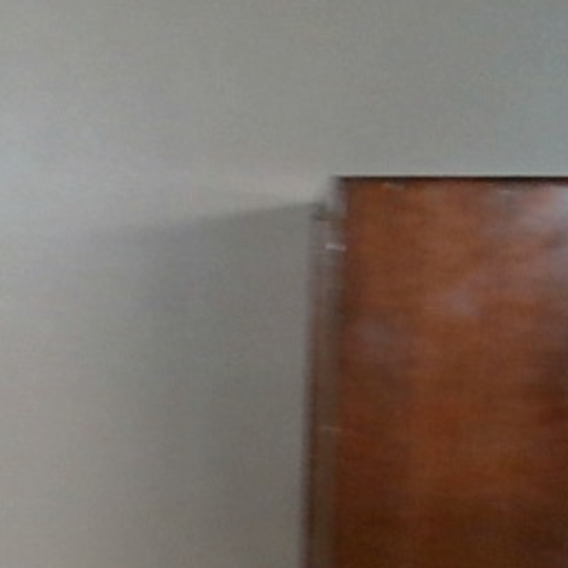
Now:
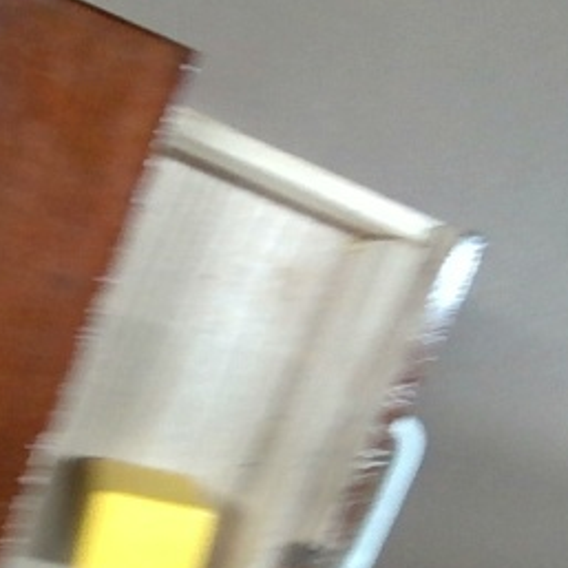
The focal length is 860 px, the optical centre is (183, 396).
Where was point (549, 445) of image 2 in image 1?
out of view
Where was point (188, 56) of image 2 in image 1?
out of view
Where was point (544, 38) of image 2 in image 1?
out of view
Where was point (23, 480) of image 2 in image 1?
out of view
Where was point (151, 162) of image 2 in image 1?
out of view
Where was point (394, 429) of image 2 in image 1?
out of view
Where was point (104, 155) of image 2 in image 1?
out of view
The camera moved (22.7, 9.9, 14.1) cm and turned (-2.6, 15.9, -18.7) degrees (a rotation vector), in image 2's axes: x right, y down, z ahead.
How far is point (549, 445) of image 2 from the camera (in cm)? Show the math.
In image 1: out of view, so can't triangulate
Estimated depth: about 56.2 cm
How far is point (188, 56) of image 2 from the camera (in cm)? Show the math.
In image 1: out of view, so can't triangulate
Estimated depth: about 28.9 cm
